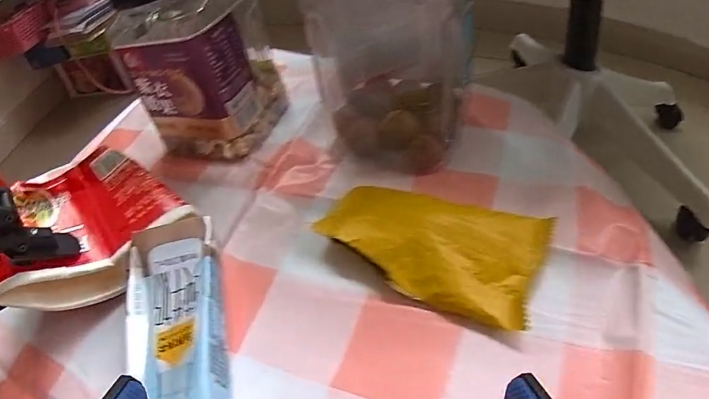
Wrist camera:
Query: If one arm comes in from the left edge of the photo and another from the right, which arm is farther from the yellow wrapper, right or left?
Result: left
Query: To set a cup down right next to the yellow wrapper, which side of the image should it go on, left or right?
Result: right
